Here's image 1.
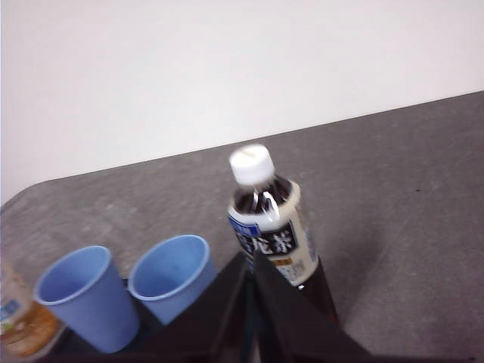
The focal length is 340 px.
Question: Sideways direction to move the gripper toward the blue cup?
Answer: left

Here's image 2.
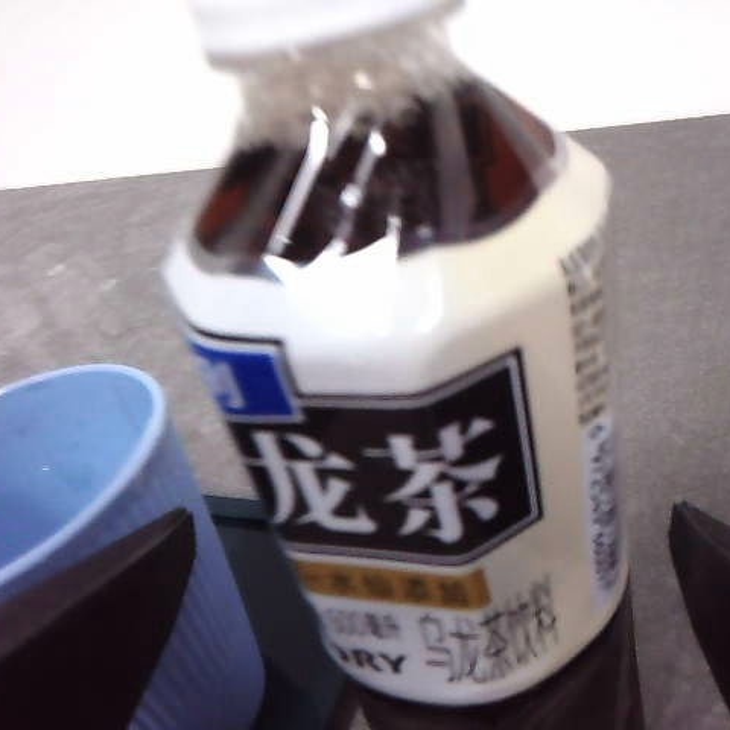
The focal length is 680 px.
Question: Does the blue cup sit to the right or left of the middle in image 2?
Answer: left

